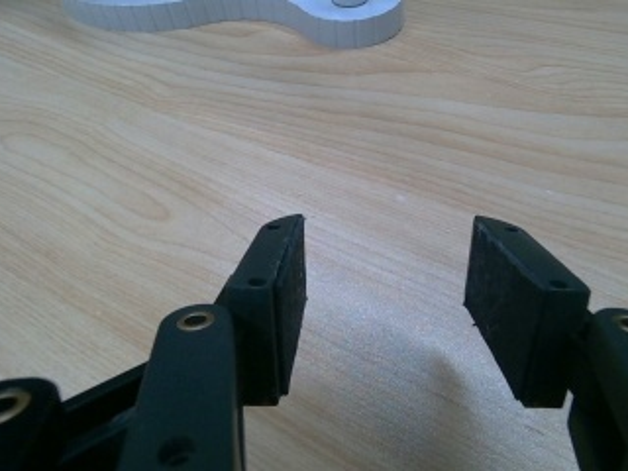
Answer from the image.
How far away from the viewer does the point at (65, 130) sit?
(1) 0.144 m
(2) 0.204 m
2
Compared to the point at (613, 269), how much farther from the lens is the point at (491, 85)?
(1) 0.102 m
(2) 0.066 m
2
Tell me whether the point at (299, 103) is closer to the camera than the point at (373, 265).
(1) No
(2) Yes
1
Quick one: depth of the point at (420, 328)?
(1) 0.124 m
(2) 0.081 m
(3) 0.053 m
1
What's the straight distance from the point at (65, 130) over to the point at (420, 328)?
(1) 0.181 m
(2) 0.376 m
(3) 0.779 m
1
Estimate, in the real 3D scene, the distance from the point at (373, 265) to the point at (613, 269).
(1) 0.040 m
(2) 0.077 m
2
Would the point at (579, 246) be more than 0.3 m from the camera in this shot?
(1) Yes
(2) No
2
